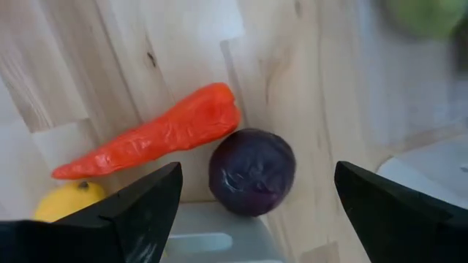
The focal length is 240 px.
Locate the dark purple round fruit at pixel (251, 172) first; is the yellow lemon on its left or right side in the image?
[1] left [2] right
[1]
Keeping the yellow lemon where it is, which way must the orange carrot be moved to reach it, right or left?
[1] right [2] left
[2]
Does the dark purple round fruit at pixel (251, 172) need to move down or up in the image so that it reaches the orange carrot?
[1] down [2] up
[2]
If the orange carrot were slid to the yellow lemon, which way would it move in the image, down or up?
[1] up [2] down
[2]
